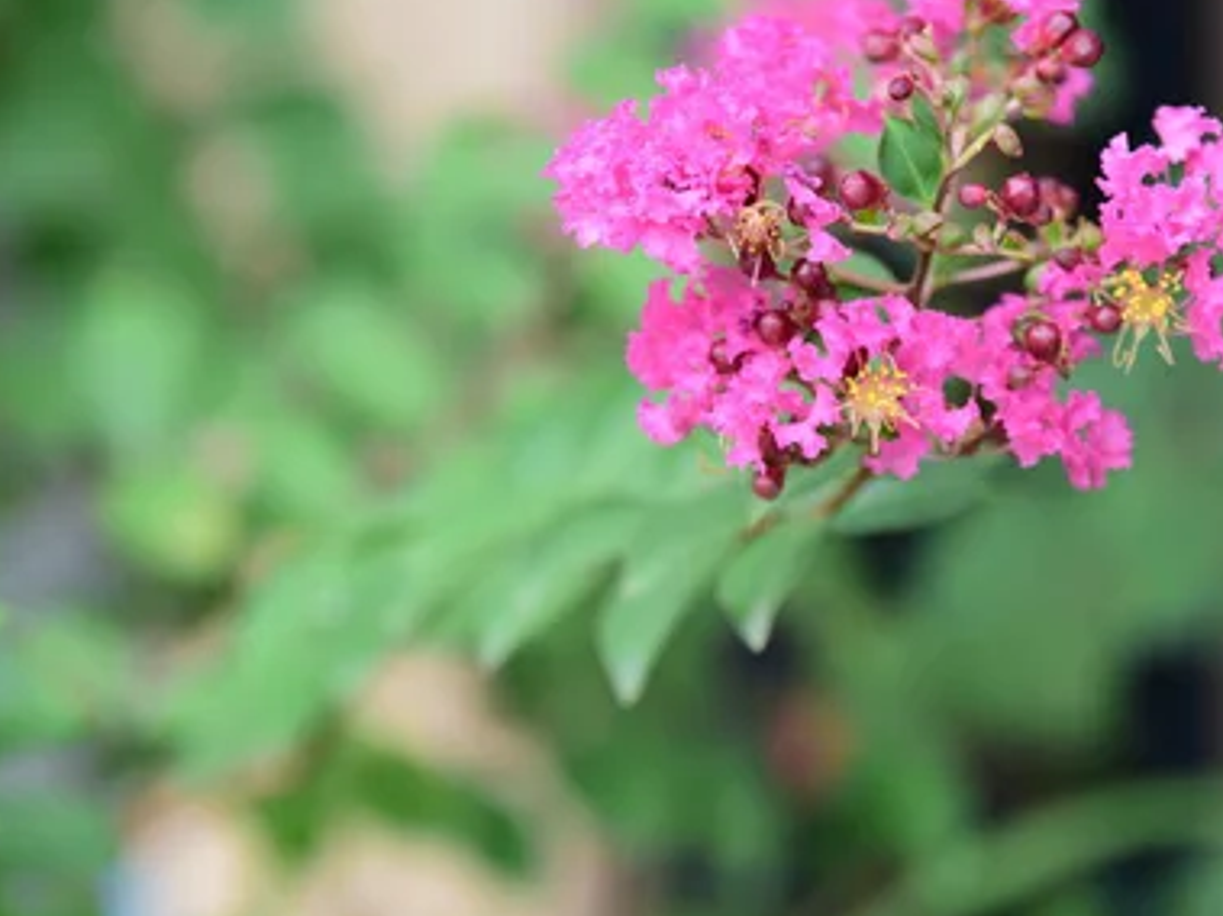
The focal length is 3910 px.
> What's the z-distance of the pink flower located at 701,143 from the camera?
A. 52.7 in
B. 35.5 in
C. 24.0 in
C.
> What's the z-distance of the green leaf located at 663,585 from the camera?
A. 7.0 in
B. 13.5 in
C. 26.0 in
C.
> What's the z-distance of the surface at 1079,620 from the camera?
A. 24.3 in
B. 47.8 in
B.
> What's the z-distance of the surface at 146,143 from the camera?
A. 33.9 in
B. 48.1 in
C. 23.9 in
B.
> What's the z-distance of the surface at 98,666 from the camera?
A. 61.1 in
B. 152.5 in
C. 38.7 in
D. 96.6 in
C.
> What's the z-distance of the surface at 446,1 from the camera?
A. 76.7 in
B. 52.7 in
B.
